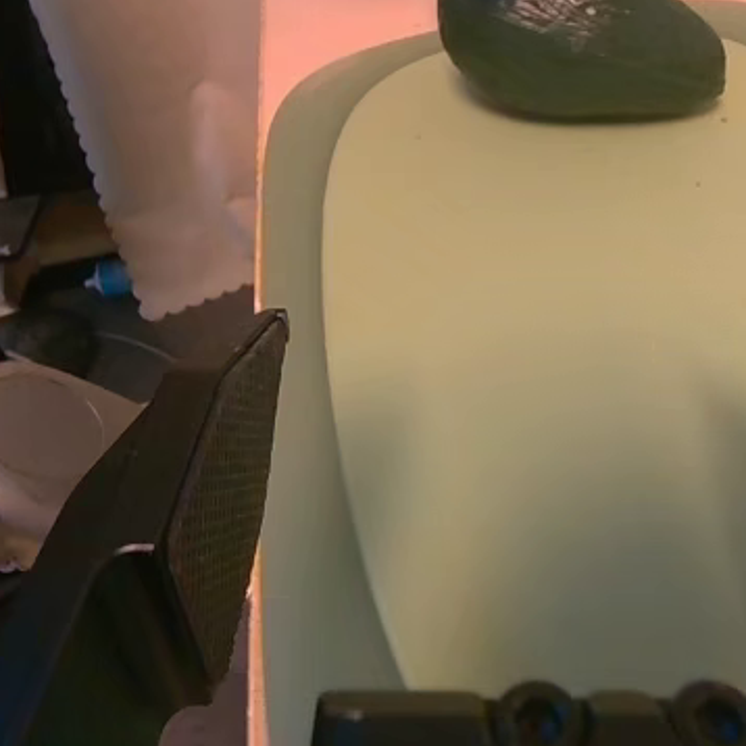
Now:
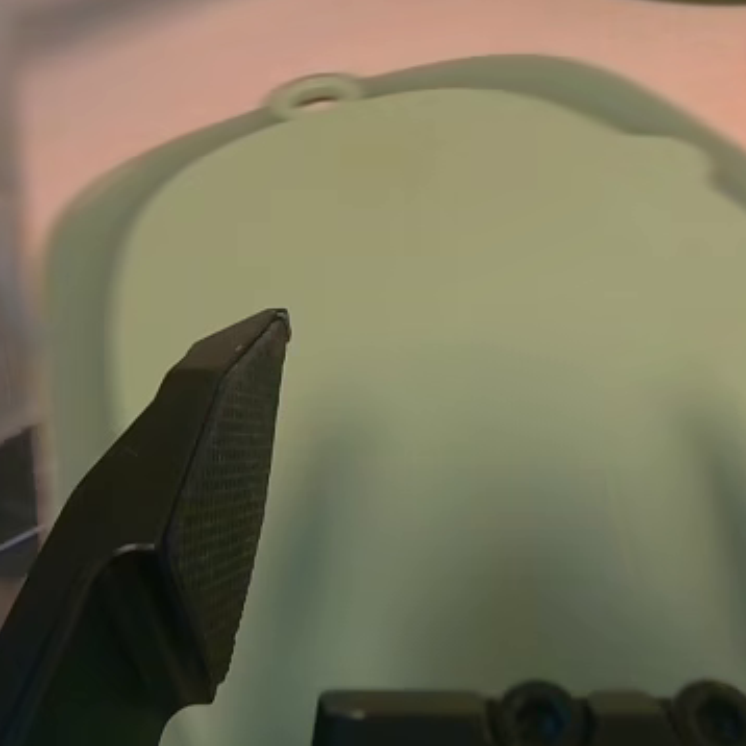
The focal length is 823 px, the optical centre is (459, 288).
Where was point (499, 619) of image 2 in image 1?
[627, 510]
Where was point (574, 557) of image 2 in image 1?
[707, 473]
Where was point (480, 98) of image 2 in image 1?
hidden
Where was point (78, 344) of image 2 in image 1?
[291, 209]
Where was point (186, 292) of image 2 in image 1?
[388, 180]
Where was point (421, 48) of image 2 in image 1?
out of view
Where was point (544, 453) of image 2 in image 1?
[696, 377]
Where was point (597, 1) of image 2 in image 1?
out of view
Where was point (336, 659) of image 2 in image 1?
[477, 510]
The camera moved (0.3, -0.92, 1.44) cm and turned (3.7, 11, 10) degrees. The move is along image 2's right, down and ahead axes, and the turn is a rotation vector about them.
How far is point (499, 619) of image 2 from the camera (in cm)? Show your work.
In image 1: (627, 510)
Lens distortion: small
Without the rotation = (627, 510) rotated by (-3.7, -11, -10) degrees = (509, 543)
Shift in y = 543 - 619 = -76 px
Pixels from centre = 543 - 288 = 255 px
Depth = (focal length · move down - pixels from centre · move ahead) / shift = (823 · (-0.92) - 255 · 1.44) / (-76) = (-757.16 - 367.2) / (-76) = -1124.36 / (-76) = 14.8 cm
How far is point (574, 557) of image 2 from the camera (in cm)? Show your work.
In image 1: (707, 473)
Lens distortion: small
Without the rotation = (707, 473) rotated by (-3.7, -11, -10) degrees = (577, 489)
Shift in y = 489 - 557 = -68 px
Pixels from centre = 489 - 288 = 201 px
Depth = (focal length · move down - pixels from centre · move ahead) / shift = (823 · (-0.92) - 201 · 1.44) / (-68) = (-757.16 - 289.44) / (-68) = -1046.6 / (-68) = 15.4 cm
